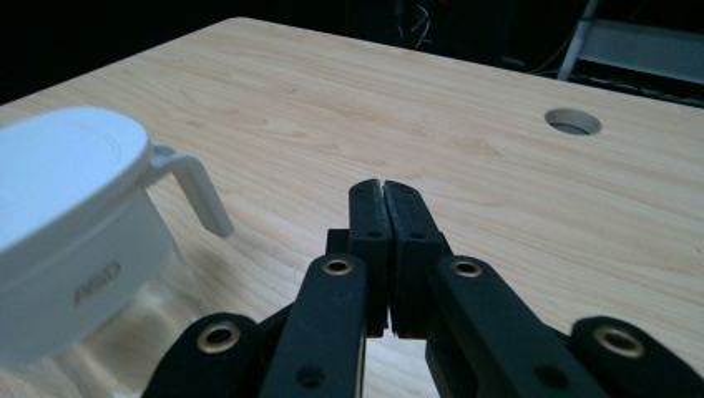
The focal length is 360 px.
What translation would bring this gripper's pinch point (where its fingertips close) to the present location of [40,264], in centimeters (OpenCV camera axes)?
(-10.7, 1.4, 0.1)

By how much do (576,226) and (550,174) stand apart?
0.185 ft

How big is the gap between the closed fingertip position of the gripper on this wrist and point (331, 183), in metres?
0.187

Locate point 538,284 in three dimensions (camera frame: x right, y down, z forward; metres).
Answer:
(0.116, 0.053, 0.222)

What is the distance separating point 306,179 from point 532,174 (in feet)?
0.611

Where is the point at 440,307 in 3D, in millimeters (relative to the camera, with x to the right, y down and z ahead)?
(17, 21, 69)

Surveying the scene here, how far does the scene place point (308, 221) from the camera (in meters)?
0.266

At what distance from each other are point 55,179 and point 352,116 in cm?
27.8

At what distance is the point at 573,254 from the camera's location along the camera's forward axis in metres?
0.238

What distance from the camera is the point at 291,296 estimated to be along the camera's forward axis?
0.728 ft

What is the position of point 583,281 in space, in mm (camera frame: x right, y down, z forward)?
(145, 51, 223)

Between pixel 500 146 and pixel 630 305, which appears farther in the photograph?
pixel 500 146

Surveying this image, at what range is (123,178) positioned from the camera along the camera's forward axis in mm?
130

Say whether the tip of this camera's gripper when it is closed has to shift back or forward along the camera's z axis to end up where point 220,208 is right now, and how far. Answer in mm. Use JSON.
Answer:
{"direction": "forward", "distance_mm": 99}

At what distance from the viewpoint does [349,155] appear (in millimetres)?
324

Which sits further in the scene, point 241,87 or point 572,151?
point 241,87

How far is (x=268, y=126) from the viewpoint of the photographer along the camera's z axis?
0.361m

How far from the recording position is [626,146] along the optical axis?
32.0cm

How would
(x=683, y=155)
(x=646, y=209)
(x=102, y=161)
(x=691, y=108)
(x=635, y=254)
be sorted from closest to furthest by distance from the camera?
1. (x=102, y=161)
2. (x=635, y=254)
3. (x=646, y=209)
4. (x=683, y=155)
5. (x=691, y=108)

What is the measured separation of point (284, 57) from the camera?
48.8cm

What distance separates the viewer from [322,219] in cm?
26.8

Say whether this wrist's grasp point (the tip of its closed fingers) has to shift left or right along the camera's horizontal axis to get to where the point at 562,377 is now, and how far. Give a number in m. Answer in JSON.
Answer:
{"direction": "right", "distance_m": 0.018}

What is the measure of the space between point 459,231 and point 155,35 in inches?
33.80

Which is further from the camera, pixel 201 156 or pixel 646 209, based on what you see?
pixel 201 156

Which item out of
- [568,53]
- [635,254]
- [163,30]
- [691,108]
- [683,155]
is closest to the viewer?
[635,254]

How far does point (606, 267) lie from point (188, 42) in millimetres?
585

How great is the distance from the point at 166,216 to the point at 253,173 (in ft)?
0.248
